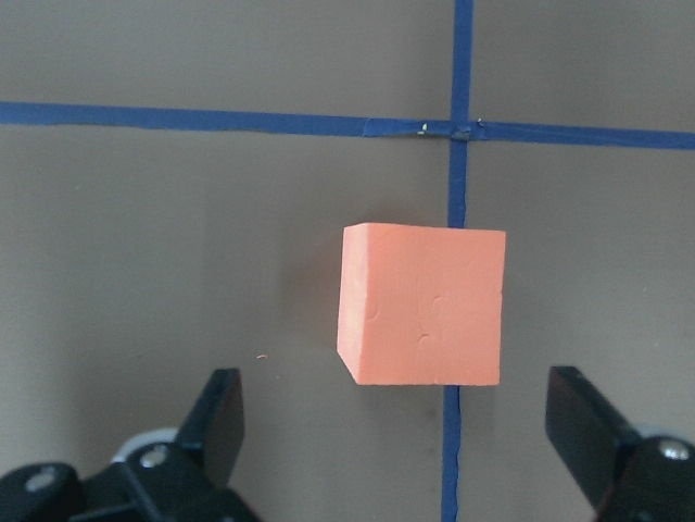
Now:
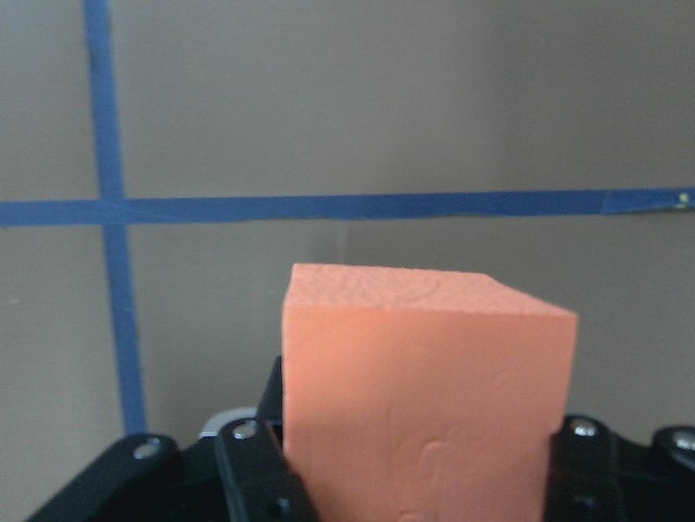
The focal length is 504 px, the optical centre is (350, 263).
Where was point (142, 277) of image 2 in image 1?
out of view
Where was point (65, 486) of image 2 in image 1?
on the gripper
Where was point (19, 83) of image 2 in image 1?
out of view
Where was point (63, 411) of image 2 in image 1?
out of view
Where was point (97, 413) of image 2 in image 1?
out of view
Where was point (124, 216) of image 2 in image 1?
out of view
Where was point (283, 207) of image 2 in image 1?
out of view
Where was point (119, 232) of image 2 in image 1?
out of view
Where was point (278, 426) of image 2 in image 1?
on the gripper
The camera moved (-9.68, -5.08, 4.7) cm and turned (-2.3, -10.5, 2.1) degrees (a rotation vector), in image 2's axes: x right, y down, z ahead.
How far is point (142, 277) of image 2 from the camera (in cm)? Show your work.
Match in image 1: out of view, so can't triangulate
Depth ≈ 20.9 cm
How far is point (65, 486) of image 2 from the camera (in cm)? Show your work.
Match in image 1: it moves with the camera, so can't triangulate
Depth ≈ 9.1 cm
